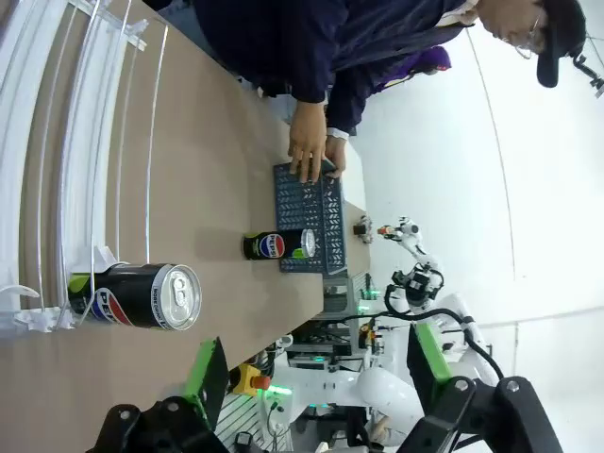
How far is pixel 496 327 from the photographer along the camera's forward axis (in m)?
3.53

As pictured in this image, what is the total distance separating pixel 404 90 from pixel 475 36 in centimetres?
130.0

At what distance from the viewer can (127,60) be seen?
1.259 ft

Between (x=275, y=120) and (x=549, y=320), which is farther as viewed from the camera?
(x=549, y=320)

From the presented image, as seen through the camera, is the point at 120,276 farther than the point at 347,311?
No

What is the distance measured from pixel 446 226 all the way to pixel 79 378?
157.77 inches

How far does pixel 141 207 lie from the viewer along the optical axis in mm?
418

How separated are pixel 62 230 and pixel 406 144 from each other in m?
4.12

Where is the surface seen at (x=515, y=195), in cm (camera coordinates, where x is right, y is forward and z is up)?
(250.2, 348.0, 42.7)

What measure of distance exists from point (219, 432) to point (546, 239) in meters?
4.05

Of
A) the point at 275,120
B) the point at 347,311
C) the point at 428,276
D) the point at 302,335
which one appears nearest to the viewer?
the point at 275,120

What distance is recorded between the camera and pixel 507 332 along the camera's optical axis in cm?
347.2

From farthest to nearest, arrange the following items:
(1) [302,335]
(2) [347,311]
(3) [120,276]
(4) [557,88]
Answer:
(4) [557,88] → (1) [302,335] → (2) [347,311] → (3) [120,276]

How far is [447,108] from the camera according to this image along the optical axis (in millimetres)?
3764

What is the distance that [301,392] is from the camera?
0.94 metres

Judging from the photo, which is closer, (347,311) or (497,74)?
(347,311)

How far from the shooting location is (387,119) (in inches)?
159.29

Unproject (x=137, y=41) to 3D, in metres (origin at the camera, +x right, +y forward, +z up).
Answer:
(-0.235, 0.397, 0.271)

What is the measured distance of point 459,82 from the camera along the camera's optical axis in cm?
369.9

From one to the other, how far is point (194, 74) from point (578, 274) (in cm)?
444.5

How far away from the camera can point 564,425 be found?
282.5 centimetres

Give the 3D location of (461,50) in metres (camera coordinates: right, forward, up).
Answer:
(2.058, 3.667, 2.345)

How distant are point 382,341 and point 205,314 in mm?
2515
